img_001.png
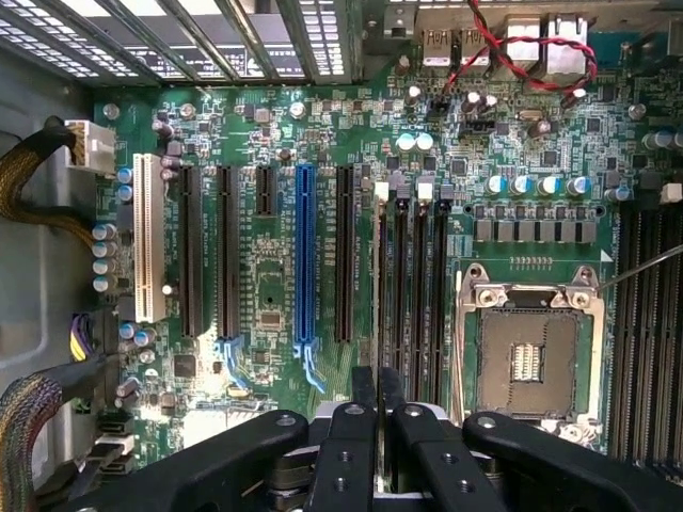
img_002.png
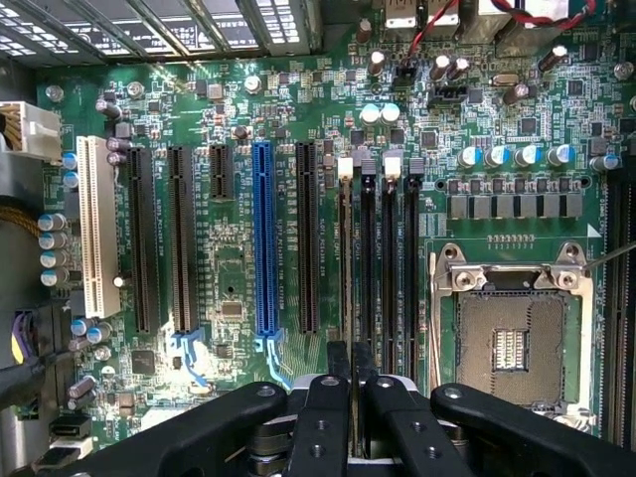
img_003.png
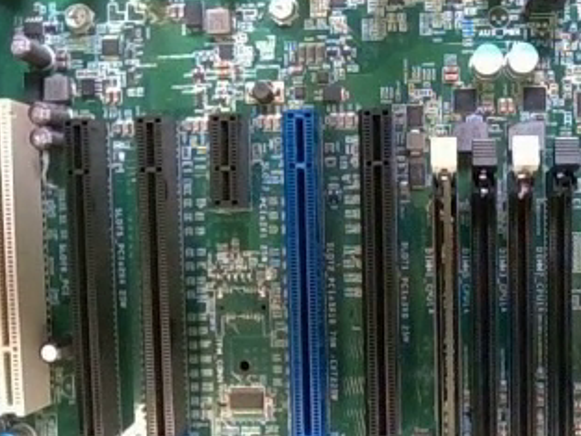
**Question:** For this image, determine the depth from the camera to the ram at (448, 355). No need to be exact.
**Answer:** 19cm

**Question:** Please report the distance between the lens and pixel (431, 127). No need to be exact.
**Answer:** 20cm

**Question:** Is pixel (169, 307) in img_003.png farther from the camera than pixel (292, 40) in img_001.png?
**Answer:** yep

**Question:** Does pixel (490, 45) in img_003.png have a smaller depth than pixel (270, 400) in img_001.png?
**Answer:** yep

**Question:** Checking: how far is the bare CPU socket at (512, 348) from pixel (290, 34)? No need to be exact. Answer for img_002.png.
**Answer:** 17cm

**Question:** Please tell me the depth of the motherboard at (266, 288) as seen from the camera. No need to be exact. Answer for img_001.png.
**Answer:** 22cm

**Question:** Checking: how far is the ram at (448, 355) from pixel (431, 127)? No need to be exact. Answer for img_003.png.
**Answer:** 6cm

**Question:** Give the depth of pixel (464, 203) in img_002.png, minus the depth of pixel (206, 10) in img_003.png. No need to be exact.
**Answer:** -3cm

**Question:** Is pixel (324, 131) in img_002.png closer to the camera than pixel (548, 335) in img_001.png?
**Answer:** yep

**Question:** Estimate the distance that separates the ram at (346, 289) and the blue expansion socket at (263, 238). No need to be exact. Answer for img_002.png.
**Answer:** 5cm

